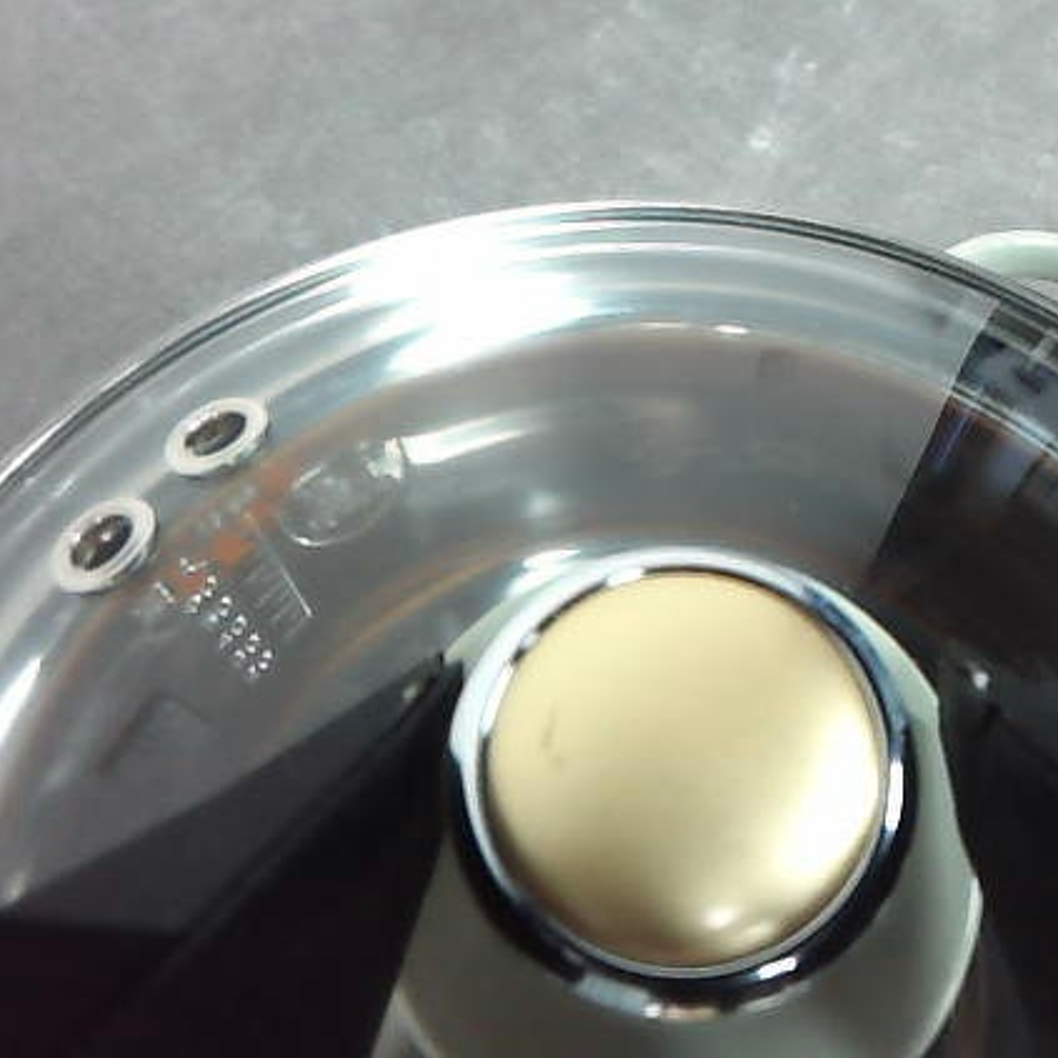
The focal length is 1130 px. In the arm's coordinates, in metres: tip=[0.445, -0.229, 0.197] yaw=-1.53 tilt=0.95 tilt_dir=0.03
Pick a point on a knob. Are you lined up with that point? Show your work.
Knob: at (696, 771)
Going straight down, the gripper lands at: (697, 688)
Error right in the image ≈ -0.001 m
Error up in the image ≈ -0.014 m
Image right, in the arm's axes = (cos(yaw), sin(yaw)) = (cos(-1.53), sin(-1.53)) = (0.041, -0.999)
Image up, in the arm's axes = (-sin(yaw), cos(yaw)) = (0.999, 0.041)
Move = error right × image right + error up × image up = -0.001 × (0.041, -0.999) + (-0.014) × (0.999, 0.041) = (-0.014, 0.000) m
Goal = tip + move = (0.445, -0.229) + (-0.014, 0.000) = (0.431, -0.229) m
Distance to move = √((-0.014)² + 0.000²) = 0.014 m
Lined up (within 0.02 m)? 0.014 < 0.02, so yes
